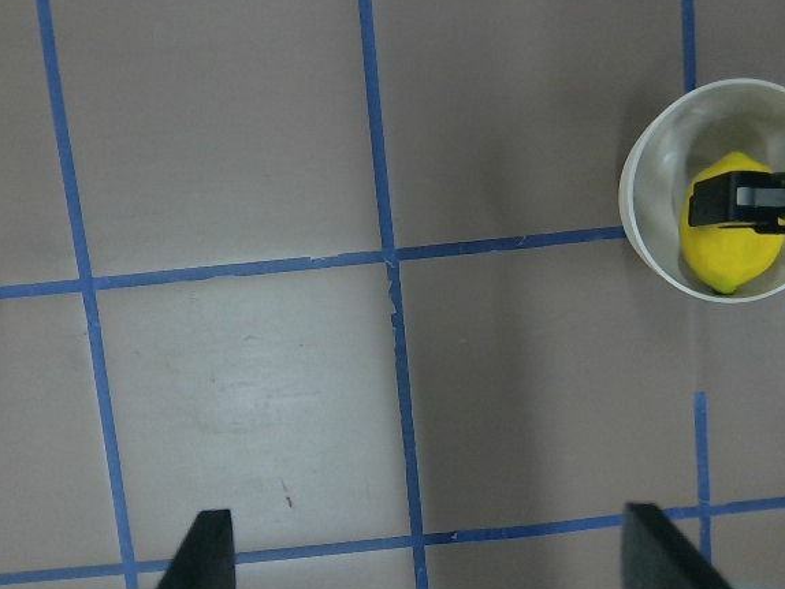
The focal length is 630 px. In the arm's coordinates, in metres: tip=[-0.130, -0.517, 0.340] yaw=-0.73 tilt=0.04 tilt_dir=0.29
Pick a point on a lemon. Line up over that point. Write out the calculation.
Lemon: pixel (728, 256)
Spot straight below the gripper: (383, 331)
Error right in the image ≈ 0.238 m
Error up in the image ≈ 0.057 m
Image right, in the arm's axes = (cos(yaw), sin(yaw)) = (cos(-0.73), sin(-0.73)) = (0.745, -0.667)
Image up, in the arm's axes = (-sin(yaw), cos(yaw)) = (0.667, 0.745)
Move = error right * image right + error up * image up = 0.238 * (0.745, -0.667) + 0.057 * (0.667, 0.745) = (0.215, -0.116) m
Goal = tip + move = (-0.130, -0.517) + (0.215, -0.116) = (0.085, -0.633) m
Distance to move = sqrt(0.215^2 + (-0.116)^2) = 0.244 m
Lined up before moving (within 0.02 m)? 0.244 >= 0.02, so no
